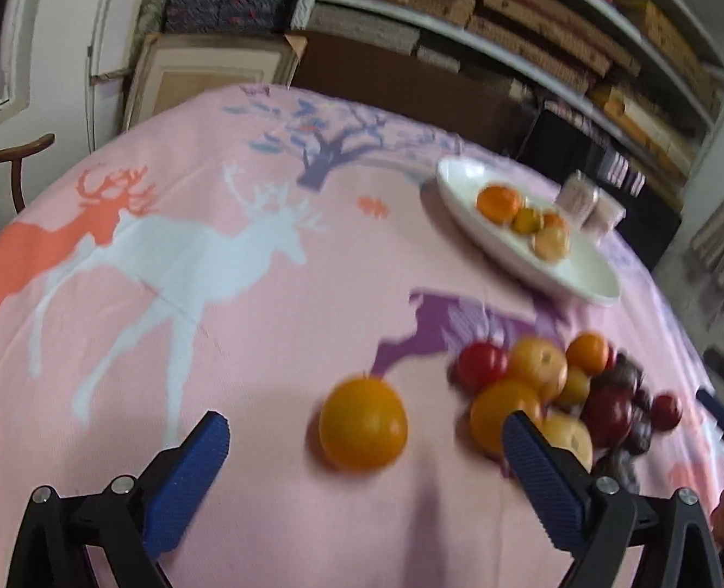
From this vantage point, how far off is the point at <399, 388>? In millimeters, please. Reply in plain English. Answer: From the viewpoint of this photo, the point at <399, 388> is 166 mm away.
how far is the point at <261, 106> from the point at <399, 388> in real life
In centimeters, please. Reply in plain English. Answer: The 3D distance between the point at <399, 388> and the point at <261, 106> comes to 47.1 cm.
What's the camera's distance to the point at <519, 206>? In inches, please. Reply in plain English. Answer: In this image, the depth of the point at <519, 206> is roughly 13.0 in.
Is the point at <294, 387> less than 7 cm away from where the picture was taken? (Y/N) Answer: N
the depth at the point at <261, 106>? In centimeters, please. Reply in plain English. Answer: From the viewpoint of this photo, the point at <261, 106> is 44.1 cm away.
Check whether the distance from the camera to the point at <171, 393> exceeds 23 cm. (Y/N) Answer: N
